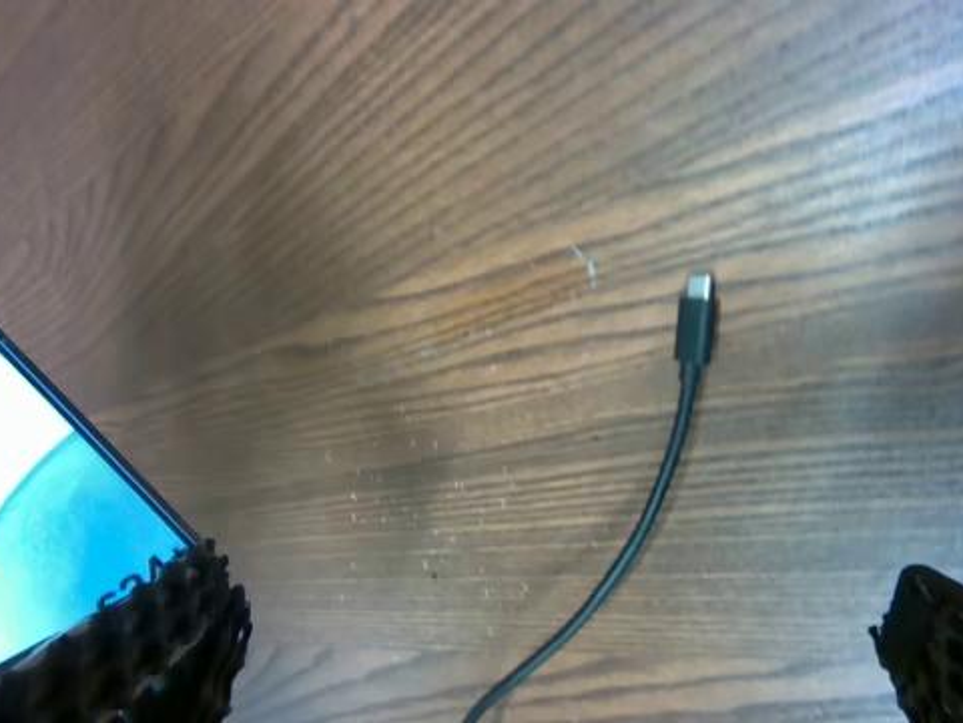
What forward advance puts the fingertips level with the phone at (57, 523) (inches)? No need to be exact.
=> Around 3 inches.
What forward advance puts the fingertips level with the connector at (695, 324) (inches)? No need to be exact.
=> Around 4 inches.
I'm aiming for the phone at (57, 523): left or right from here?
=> Left.
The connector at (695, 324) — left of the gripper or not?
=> No.
